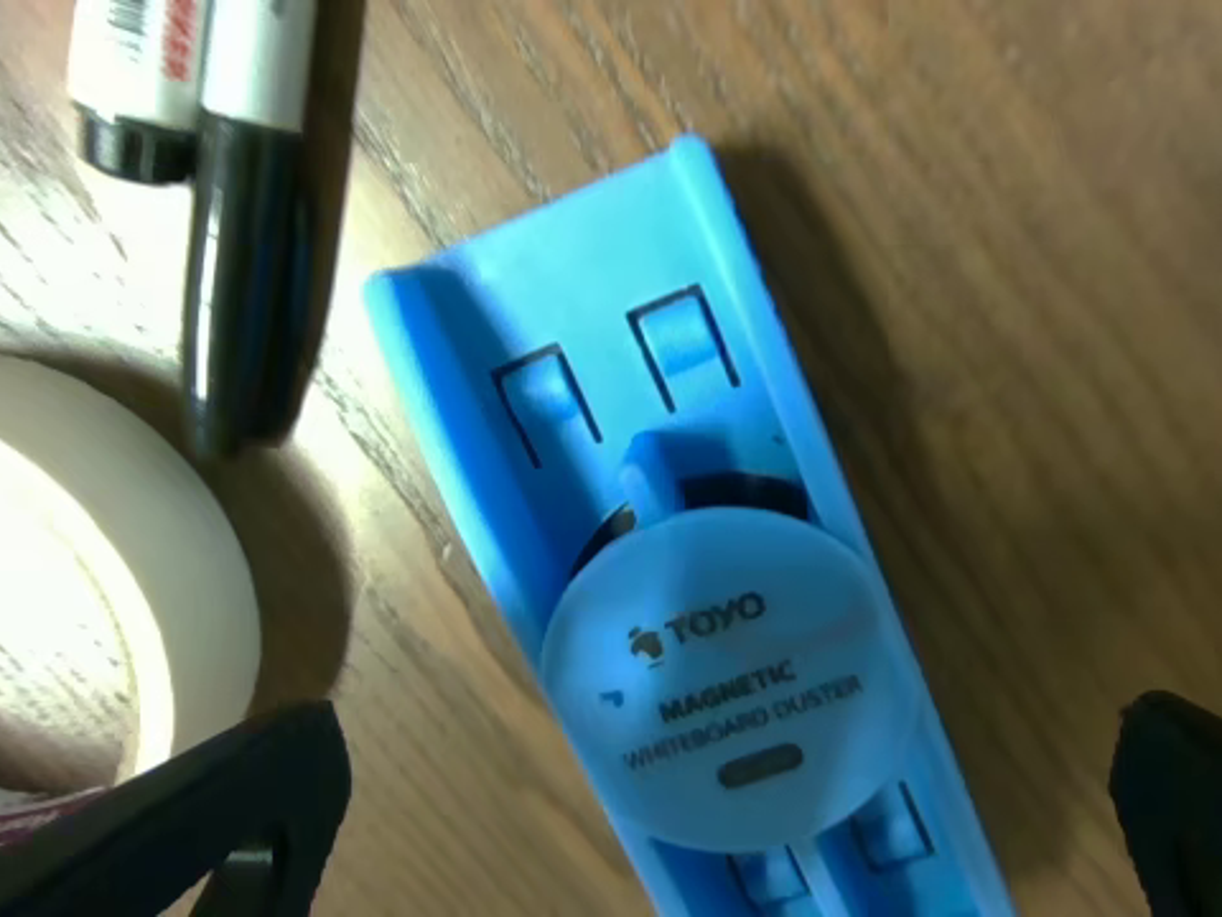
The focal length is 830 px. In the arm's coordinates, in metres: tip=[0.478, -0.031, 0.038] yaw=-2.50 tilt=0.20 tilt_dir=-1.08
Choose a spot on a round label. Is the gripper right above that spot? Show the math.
Round label: pixel (729, 686)
Where the gripper would land: (713, 674)
Error right in the picture ~ 0.002 m
Error up in the picture ~ -0.003 m
Picture right, in the arm's axes = (cos(yaw), sin(yaw)) = (cos(-2.50), sin(-2.50)) = (-0.801, -0.598)
Picture up, in the arm's axes = (-sin(yaw), cos(yaw)) = (0.598, -0.801)
Move = error right * picture right + error up * picture up = 0.002 * (-0.801, -0.598) + (-0.003) * (0.598, -0.801) = (-0.003, 0.001) m
Goal = tip + move = (0.478, -0.031) + (-0.003, 0.001) = (0.475, -0.030) m
Distance to move = sqrt((-0.003)**2 + 0.001**2) = 0.003 m
Lined up (within 0.02 m)? 0.003 < 0.02, so yes
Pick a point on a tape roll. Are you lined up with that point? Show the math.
Tape roll: pixel (100, 485)
Where the gripper would land: (713, 674)
Error right in the picture ~ -0.090 m
Error up in the picture ~ 0.023 m
Picture right, in the arm's axes = (cos(yaw), sin(yaw)) = (cos(-2.50), sin(-2.50)) = (-0.801, -0.598)
Picture up, in the arm's axes = (-sin(yaw), cos(yaw)) = (0.598, -0.801)
Move = error right * picture right + error up * picture up = -0.090 * (-0.801, -0.598) + 0.023 * (0.598, -0.801) = (0.086, 0.035) m
Goal = tip + move = (0.478, -0.031) + (0.086, 0.035) = (0.564, 0.004) m
Distance to move = sqrt(0.086**2 + 0.035**2) = 0.093 m
Lined up (within 0.02 m)? 0.093 >= 0.02, so no
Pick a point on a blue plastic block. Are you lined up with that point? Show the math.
Blue plastic block: pixel (619, 434)
Where the gripper would land: (713, 674)
Error right in the picture ~ -0.014 m
Error up in the picture ~ 0.029 m
Picture right, in the arm's axes = (cos(yaw), sin(yaw)) = (cos(-2.50), sin(-2.50)) = (-0.801, -0.598)
Picture up, in the arm's axes = (-sin(yaw), cos(yaw)) = (0.598, -0.801)
Move = error right * picture right + error up * picture up = -0.014 * (-0.801, -0.598) + 0.029 * (0.598, -0.801) = (0.029, -0.015) m
Goal = tip + move = (0.478, -0.031) + (0.029, -0.015) = (0.507, -0.046) m
Distance to move = sqrt(0.029**2 + (-0.015)**2) = 0.033 m
Lined up (within 0.02 m)? 0.033 >= 0.02, so no
